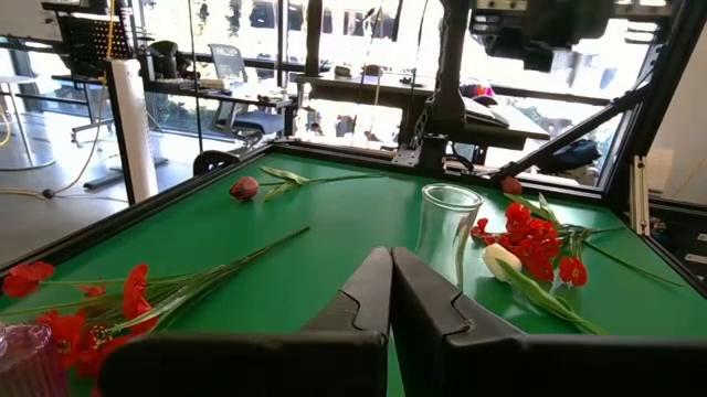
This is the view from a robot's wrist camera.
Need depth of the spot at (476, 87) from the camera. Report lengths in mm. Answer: approximately 2356 mm
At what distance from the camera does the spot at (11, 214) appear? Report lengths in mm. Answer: approximately 2121 mm
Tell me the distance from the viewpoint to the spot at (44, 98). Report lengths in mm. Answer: approximately 3534 mm
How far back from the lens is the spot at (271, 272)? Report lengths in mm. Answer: approximately 398 mm
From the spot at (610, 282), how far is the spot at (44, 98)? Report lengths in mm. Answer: approximately 4756 mm
